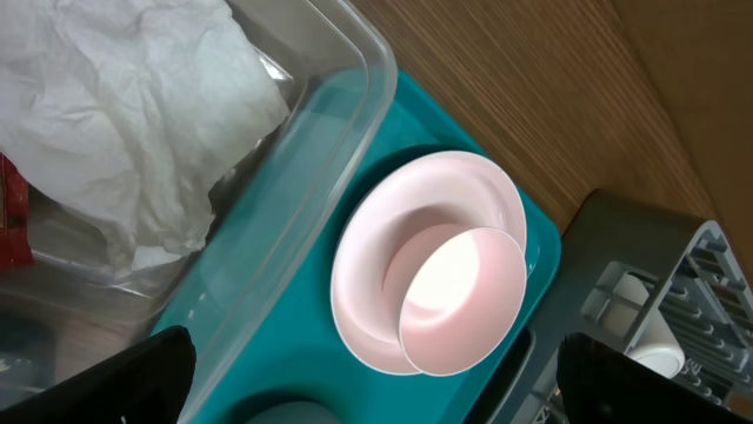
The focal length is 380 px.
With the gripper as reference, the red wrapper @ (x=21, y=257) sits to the left.
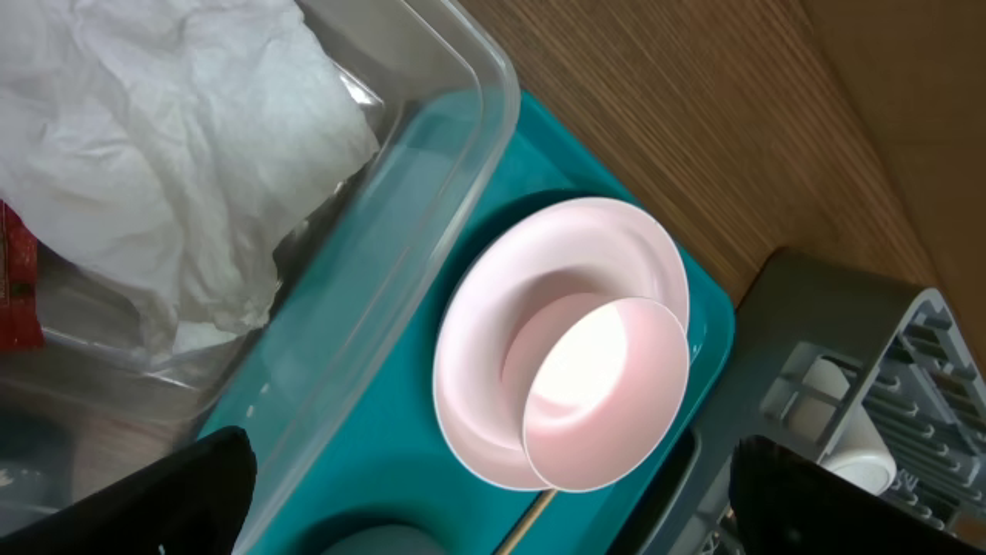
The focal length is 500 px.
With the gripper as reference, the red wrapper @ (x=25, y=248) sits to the left.
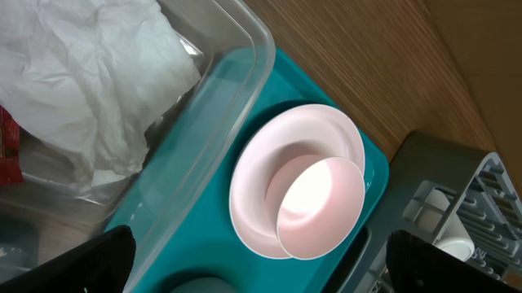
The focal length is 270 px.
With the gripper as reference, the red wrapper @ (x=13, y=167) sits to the left.
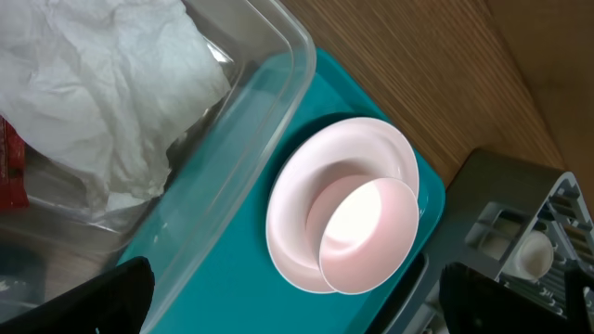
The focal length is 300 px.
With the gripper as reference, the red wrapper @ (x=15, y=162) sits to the left.
